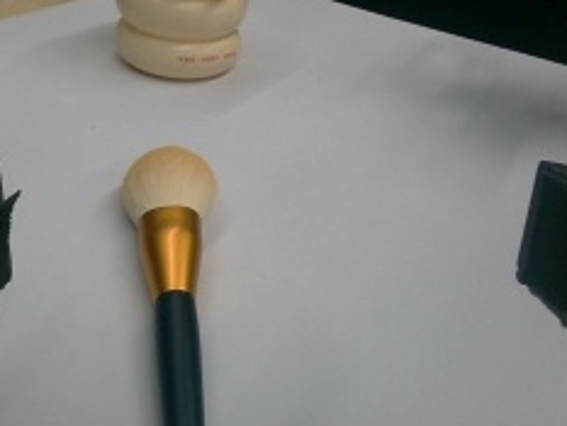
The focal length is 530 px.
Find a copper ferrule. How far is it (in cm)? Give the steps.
Pixel: (171, 222)
Edge pixels: (139, 253), (200, 253)
Size in pixels = 200 - 139 = 61 px
Physical size: about 2.6 cm
Depth = focal length * physical size / size in pixels = 530 * 2.6 / 61 = 22.6 cm
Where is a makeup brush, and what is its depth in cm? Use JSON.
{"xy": [169, 191], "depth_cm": 24.7}
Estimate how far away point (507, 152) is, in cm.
37.2
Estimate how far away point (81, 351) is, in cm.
20.1
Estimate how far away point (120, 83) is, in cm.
39.6
